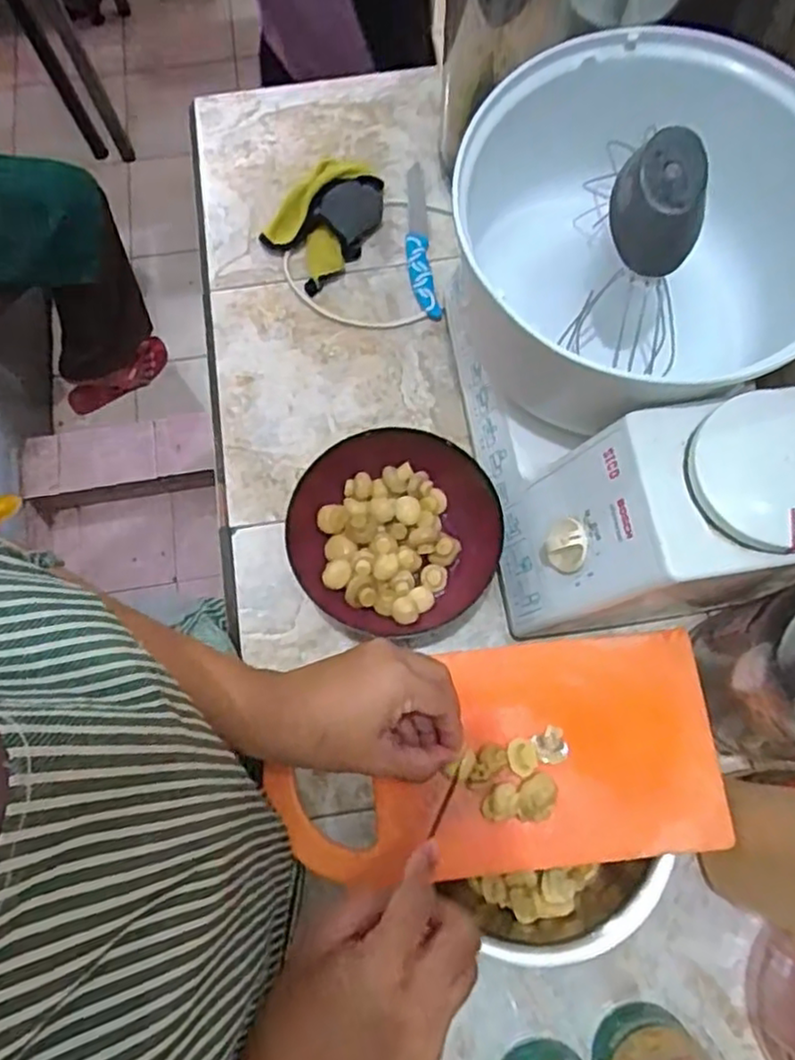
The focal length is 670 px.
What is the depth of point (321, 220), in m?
0.664
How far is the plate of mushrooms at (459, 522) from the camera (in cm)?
55.1
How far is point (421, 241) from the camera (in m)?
0.674
